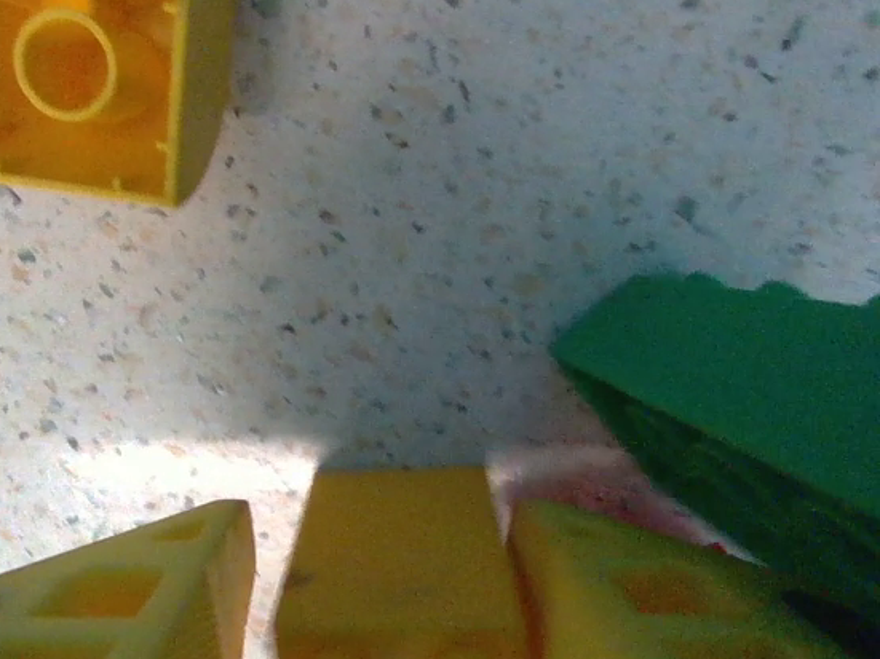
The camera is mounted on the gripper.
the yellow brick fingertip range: 14 mm
